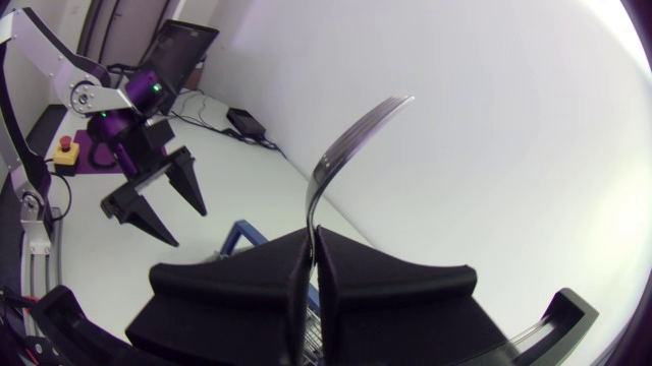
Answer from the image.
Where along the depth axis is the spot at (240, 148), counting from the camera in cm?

93.5

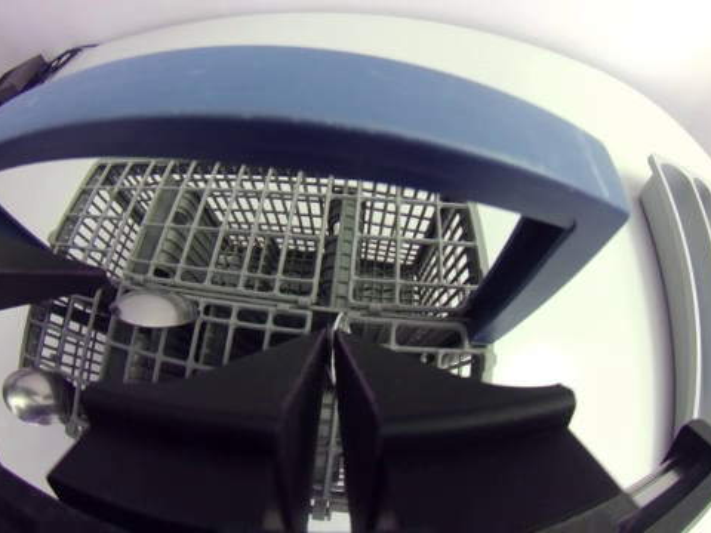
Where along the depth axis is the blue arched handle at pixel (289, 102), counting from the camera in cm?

3.3

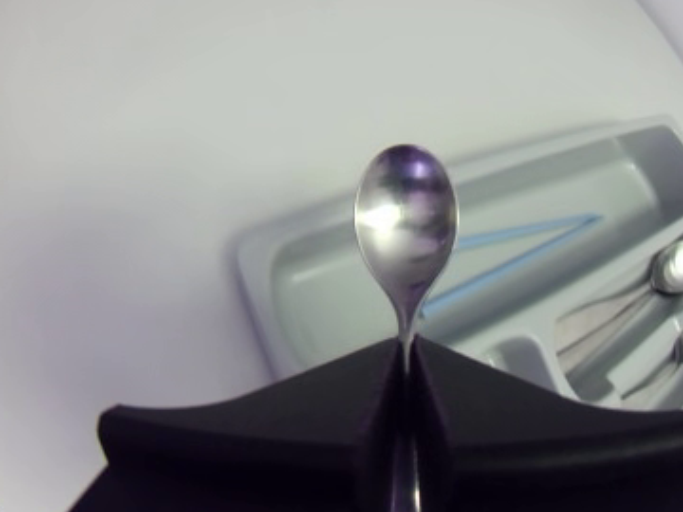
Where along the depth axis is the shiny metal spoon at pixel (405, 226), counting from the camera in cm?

10.6

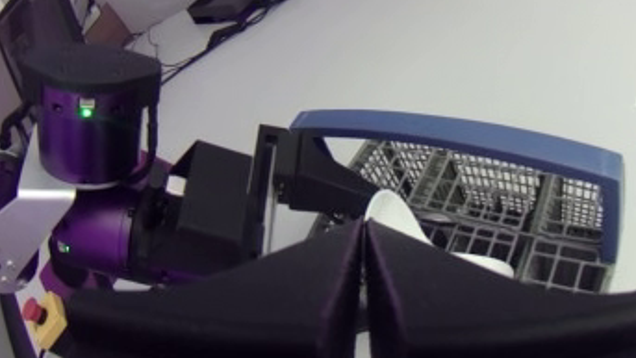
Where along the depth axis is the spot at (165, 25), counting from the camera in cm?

128.1

